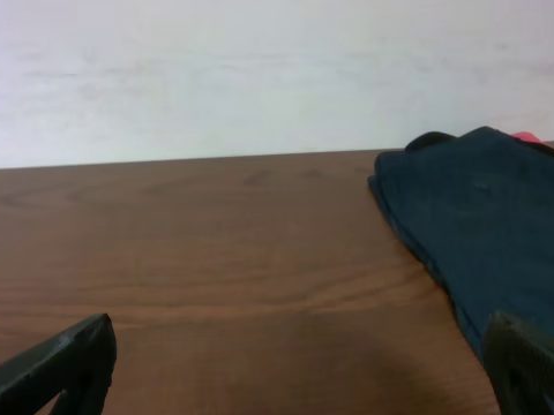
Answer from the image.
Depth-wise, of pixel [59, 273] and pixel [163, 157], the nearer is pixel [59, 273].
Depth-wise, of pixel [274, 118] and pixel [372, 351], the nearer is pixel [372, 351].
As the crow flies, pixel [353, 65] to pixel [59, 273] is 45.3 centimeters.
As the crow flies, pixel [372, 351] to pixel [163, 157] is 44.6 centimeters.
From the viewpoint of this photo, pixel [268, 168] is 56.6 centimeters away.
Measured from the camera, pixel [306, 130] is 58.3 centimeters away.
